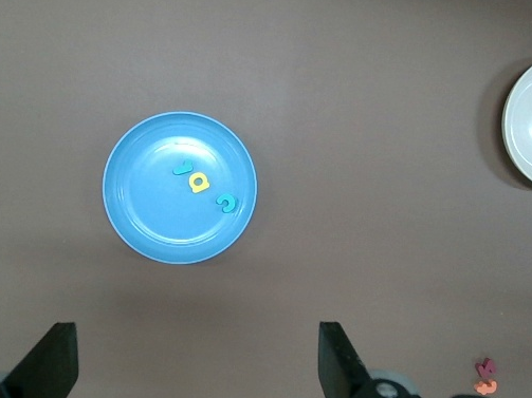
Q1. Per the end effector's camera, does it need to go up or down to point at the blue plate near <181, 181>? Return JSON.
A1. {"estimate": "up"}

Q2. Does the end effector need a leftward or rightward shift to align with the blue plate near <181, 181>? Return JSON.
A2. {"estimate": "left"}

